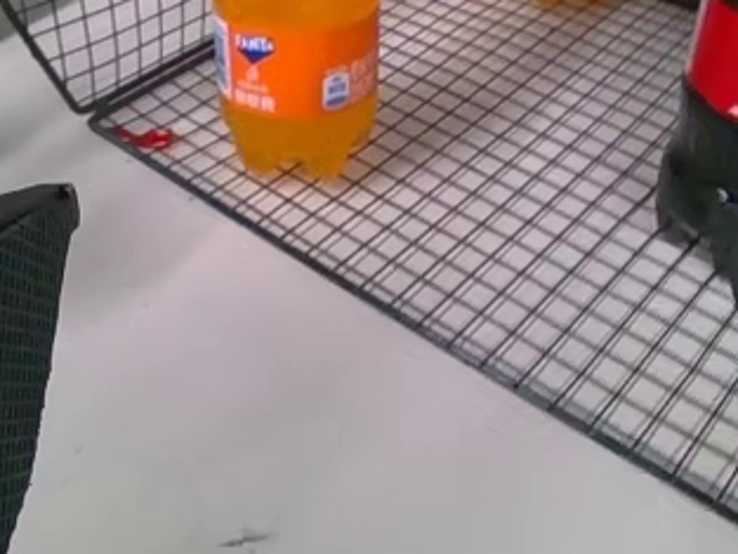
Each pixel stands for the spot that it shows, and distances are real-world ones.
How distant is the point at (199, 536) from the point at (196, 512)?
7 millimeters

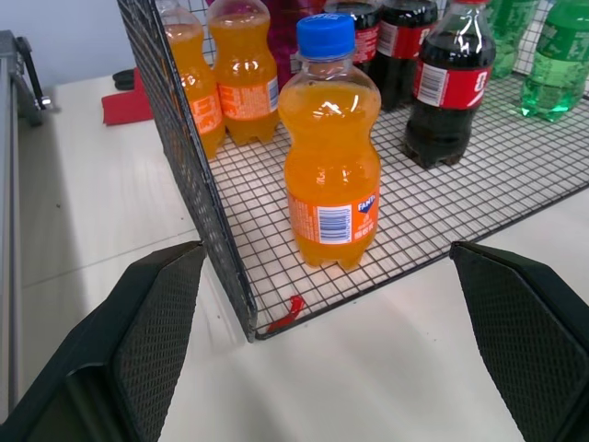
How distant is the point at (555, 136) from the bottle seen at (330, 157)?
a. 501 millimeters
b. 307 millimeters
b

